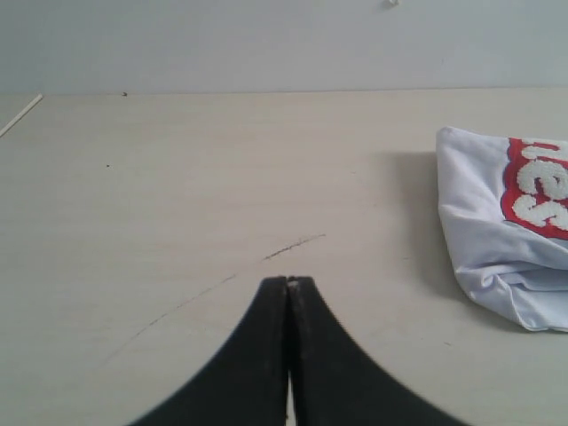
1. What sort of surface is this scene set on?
It is a flat, tan tabletop-like surface with a pale wall or panel behind it.
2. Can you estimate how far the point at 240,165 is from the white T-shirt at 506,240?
About 28 cm
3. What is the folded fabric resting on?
On the tan surface
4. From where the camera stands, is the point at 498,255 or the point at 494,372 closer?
The point at 494,372
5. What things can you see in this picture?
A folded white cloth with a red patch and white lettering lies on a marked tan surface, with the dark tip of a gripper at the bottom.
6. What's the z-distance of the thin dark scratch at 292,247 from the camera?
About 39 cm
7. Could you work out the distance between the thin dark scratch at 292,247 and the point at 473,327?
About 16 cm
